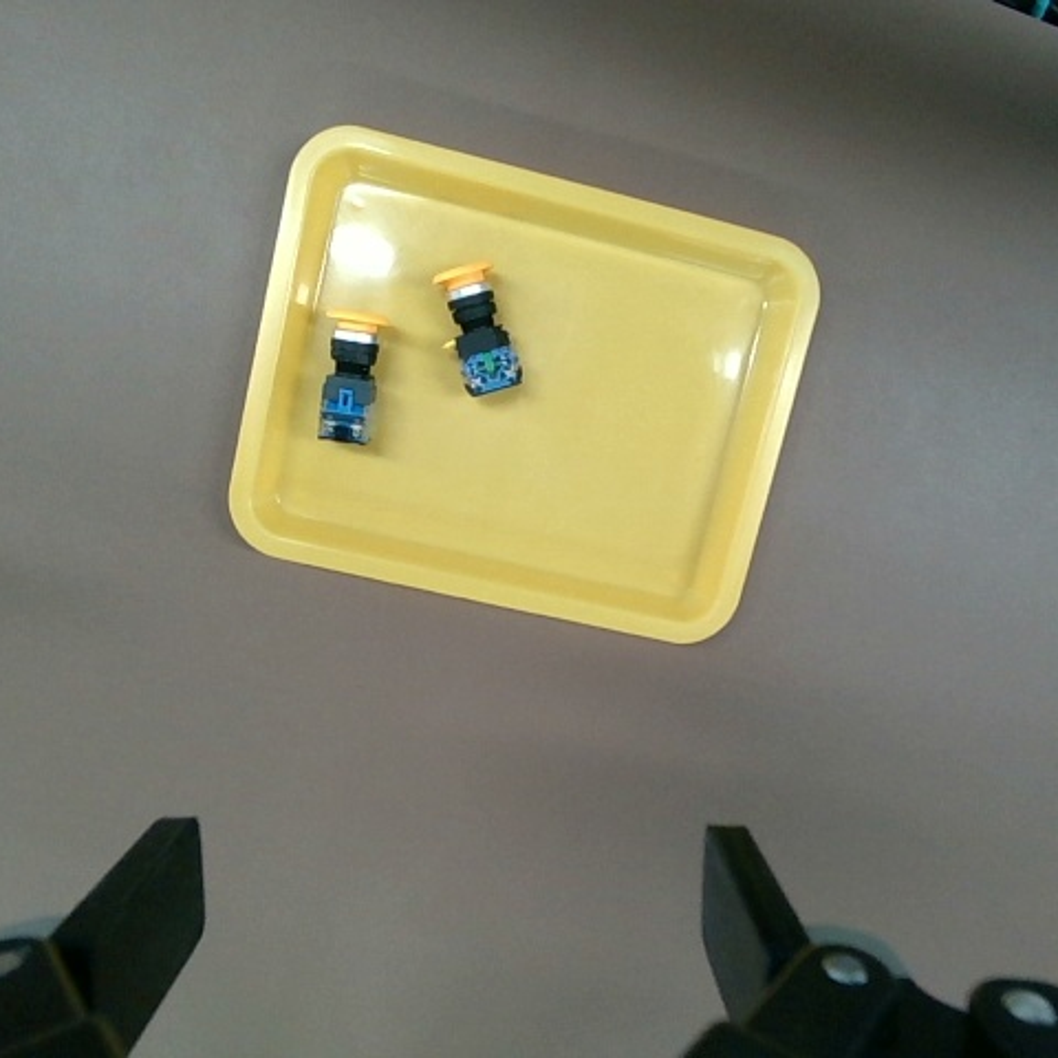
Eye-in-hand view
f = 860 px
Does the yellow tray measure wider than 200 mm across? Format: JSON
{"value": true}
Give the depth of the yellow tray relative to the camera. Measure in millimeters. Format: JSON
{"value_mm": 570}
